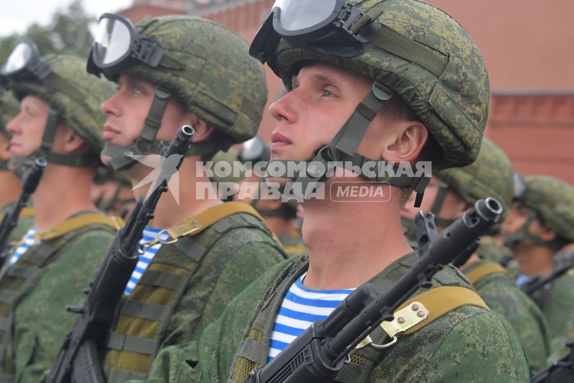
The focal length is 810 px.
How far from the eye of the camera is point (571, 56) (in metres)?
21.3

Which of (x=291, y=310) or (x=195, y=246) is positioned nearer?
(x=291, y=310)

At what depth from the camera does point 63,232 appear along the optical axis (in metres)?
4.69

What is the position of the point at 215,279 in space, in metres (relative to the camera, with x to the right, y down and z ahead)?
(-0.31, 0.39, 3.56)

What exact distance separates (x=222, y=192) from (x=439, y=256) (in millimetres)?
3620

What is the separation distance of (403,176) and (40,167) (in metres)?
2.53

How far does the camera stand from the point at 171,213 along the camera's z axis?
13.0 ft

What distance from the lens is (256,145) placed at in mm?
8991

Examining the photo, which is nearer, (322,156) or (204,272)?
(322,156)

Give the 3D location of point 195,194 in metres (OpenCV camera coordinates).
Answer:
(-0.45, 0.01, 3.99)

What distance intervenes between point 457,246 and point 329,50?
2.86ft

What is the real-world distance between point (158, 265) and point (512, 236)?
17.8ft

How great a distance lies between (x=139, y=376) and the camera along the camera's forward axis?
349 centimetres

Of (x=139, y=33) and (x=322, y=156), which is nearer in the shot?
(x=322, y=156)

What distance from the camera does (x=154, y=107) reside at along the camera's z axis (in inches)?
159

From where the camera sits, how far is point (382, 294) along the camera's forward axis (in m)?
1.99

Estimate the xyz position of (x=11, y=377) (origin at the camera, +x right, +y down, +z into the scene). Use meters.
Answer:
(-1.53, 1.03, 4.49)

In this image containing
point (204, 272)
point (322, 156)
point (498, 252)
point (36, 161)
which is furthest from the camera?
point (498, 252)

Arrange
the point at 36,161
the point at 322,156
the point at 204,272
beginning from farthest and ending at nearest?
the point at 36,161, the point at 204,272, the point at 322,156

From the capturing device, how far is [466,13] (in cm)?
2371

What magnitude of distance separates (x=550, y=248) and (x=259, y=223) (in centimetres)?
542

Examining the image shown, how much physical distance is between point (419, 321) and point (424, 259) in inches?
11.1

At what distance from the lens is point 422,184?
258 cm
